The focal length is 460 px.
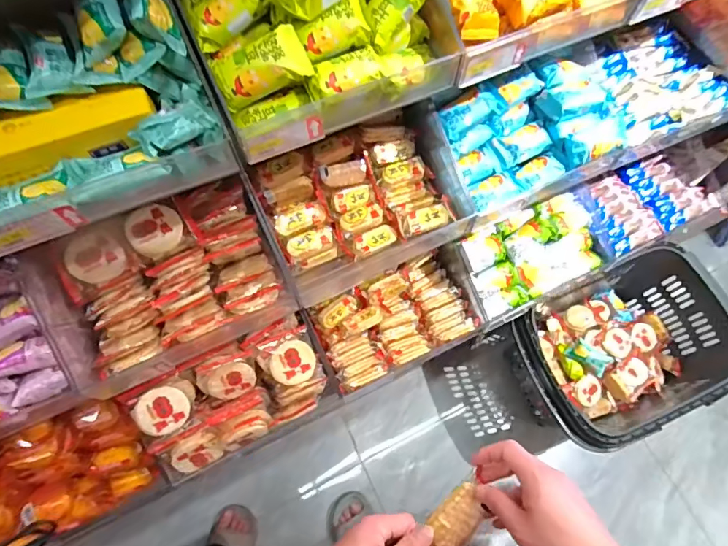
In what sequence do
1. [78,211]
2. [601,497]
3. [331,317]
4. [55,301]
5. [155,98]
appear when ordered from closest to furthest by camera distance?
[78,211] < [155,98] < [55,301] < [331,317] < [601,497]

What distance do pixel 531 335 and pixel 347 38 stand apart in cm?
77.2

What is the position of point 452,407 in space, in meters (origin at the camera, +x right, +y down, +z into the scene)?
(0.281, 0.425, 1.440)

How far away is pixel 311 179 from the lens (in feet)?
2.555

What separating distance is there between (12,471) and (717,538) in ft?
5.641

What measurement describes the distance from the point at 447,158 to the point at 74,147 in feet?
1.659

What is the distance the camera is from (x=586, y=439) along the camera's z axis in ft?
3.201

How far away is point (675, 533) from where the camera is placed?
1.274 metres

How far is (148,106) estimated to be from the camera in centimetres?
60.5

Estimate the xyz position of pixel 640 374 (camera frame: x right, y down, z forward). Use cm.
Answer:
(74.7, 27.4, 119.5)

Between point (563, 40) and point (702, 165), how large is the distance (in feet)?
2.014

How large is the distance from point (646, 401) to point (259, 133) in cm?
122.6

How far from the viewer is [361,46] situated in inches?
22.80

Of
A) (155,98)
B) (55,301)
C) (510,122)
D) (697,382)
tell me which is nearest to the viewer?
(155,98)

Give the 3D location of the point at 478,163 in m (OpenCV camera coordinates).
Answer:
(0.198, -0.188, 0.779)

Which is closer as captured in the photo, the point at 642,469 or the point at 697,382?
the point at 697,382

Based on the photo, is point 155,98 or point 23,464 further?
point 23,464

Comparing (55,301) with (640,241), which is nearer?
(55,301)

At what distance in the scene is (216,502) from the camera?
1328mm

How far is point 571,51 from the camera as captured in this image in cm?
77.0

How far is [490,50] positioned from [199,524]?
137.4 centimetres

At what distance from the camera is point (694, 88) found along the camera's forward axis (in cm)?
82.5

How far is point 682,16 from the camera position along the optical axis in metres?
0.867
